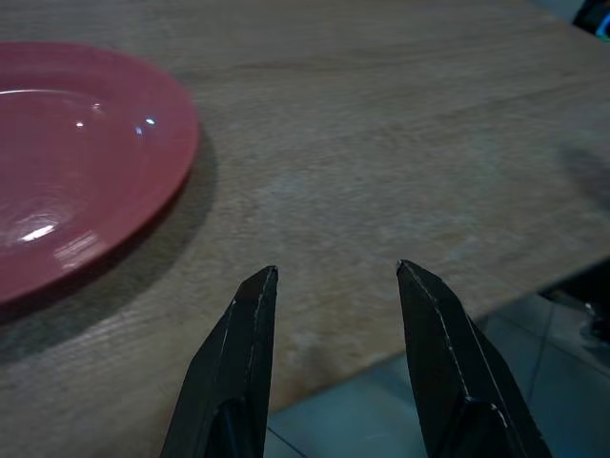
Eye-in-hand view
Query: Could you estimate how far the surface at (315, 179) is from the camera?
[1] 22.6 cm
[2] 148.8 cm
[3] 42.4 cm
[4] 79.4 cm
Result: [1] 22.6 cm
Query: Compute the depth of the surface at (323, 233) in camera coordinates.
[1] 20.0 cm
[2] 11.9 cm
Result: [1] 20.0 cm
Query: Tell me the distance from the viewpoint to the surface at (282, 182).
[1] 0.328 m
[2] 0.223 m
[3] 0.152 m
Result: [2] 0.223 m
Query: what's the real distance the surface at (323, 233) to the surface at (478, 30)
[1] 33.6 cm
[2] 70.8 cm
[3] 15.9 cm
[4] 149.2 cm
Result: [1] 33.6 cm
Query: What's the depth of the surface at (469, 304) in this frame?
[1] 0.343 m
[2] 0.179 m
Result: [2] 0.179 m
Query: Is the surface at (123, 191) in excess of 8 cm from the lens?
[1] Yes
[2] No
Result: [1] Yes
